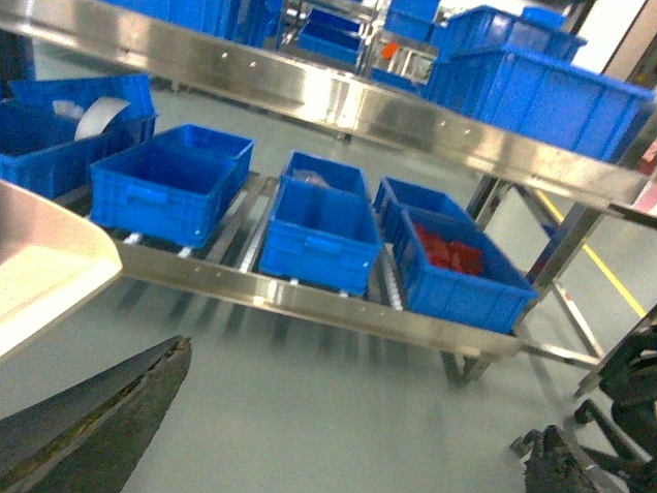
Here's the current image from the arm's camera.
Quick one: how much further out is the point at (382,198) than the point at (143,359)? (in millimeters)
about 1777 mm
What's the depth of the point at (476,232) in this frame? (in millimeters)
about 1554 mm
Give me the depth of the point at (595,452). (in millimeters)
about 1247 mm
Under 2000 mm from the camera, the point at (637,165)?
yes
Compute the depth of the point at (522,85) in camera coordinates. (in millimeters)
about 861 mm
